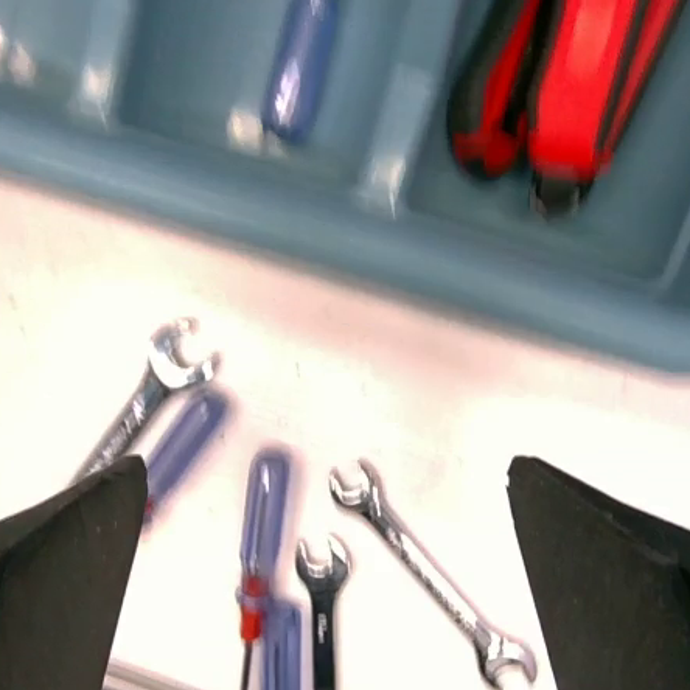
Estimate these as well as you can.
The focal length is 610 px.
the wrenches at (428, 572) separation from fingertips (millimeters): 187
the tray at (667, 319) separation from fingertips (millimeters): 123
